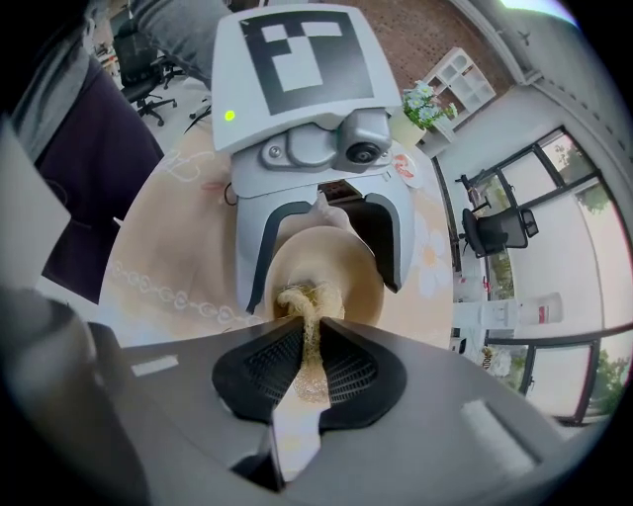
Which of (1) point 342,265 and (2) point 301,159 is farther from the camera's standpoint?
(1) point 342,265

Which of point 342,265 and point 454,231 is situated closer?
point 342,265

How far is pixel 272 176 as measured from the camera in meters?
0.107

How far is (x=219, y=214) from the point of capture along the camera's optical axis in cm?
16.3

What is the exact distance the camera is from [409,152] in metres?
0.372

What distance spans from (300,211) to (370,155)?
0.072 metres

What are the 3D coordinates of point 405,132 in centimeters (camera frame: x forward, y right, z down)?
(30.7, 24.1, -30.7)

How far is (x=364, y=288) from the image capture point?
5.72 inches

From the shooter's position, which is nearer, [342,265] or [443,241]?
[342,265]

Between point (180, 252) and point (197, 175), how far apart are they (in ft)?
0.356

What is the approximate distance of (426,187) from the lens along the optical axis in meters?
0.351

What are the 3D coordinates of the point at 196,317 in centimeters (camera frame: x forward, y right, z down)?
(12.8, -12.9, 7.7)

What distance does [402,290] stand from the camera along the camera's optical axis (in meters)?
0.230

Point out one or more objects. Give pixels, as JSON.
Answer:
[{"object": "loofah", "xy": [300, 300]}]

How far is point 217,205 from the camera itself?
16.5 centimetres

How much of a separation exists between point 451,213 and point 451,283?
2541 millimetres

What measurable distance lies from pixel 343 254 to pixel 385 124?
12.4 centimetres

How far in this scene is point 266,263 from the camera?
0.124m
